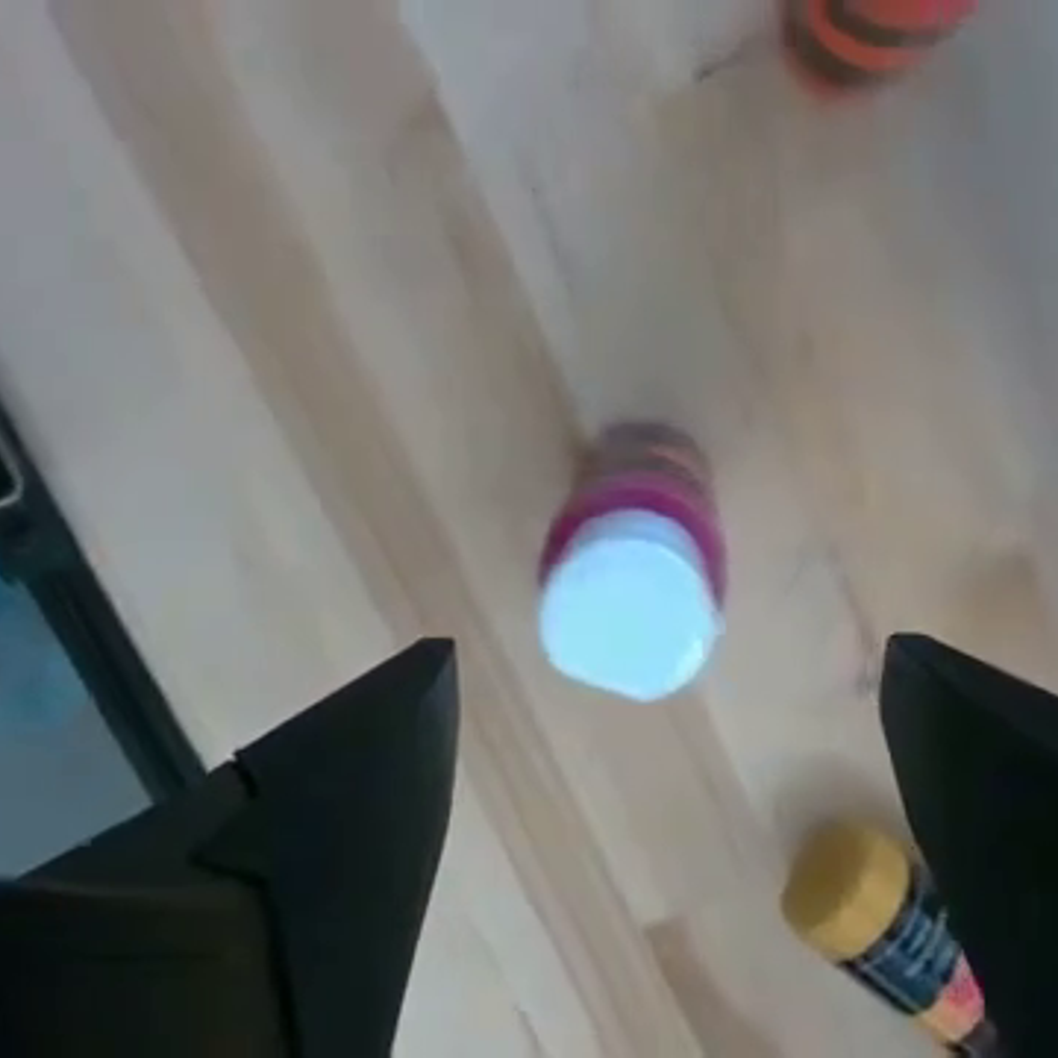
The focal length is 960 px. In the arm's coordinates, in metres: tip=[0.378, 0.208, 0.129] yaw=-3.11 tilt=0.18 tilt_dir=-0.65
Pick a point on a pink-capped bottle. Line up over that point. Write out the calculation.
Pink-capped bottle: at (639, 545)
Going straight down, the gripper lands at: (709, 585)
Gap right in the picture ~ -0.011 m
Gap up in the picture ~ 0.006 m
Picture right, in the arm's axes = (cos(yaw), sin(yaw)) = (cos(-3.11), sin(-3.11)) = (-1.000, -0.032)
Picture up, in the arm's axes = (-sin(yaw), cos(yaw)) = (0.032, -1.000)
Move = gap right * picture right + gap up * picture up = -0.011 * (-1.000, -0.032) + 0.006 * (0.032, -1.000) = (0.011, -0.006) m
Target = tip + move = (0.378, 0.208) + (0.011, -0.006) = (0.389, 0.202) m
Distance to move = sqrt(0.011**2 + (-0.006)**2) = 0.013 m
Lined up before the move (within 0.02 m)? 0.013 < 0.02, so yes
